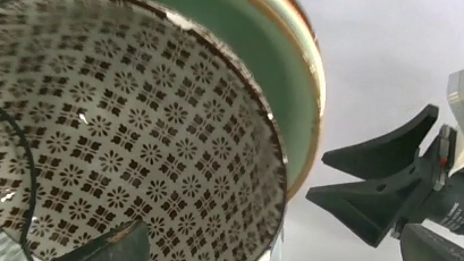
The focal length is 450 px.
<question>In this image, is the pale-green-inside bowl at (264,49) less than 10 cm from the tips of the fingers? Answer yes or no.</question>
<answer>Yes.</answer>
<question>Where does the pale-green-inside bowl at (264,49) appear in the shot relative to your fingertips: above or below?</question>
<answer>Above.</answer>
